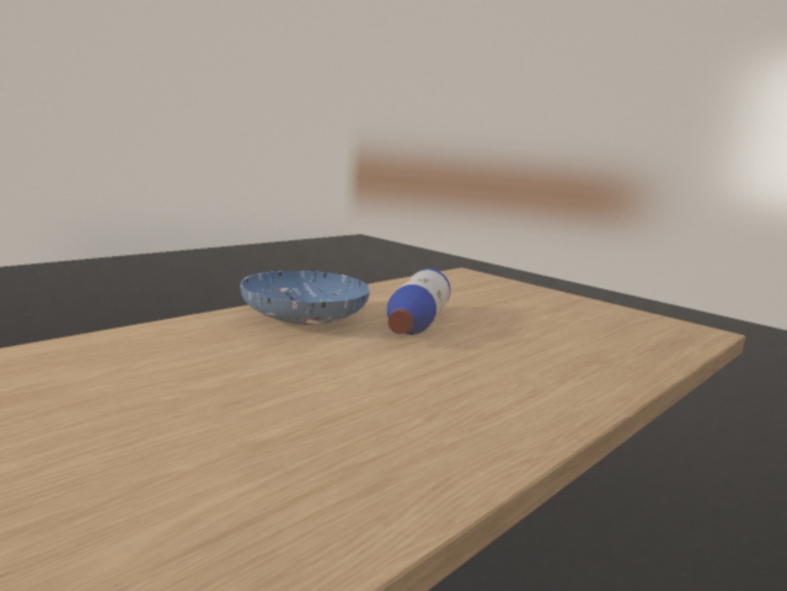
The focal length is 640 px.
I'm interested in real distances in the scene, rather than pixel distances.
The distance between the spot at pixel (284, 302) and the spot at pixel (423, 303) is 0.179 m.
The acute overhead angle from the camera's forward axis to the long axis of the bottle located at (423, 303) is 13 deg.
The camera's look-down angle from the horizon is 14 deg.
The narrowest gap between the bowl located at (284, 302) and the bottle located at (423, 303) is 0.030 m.
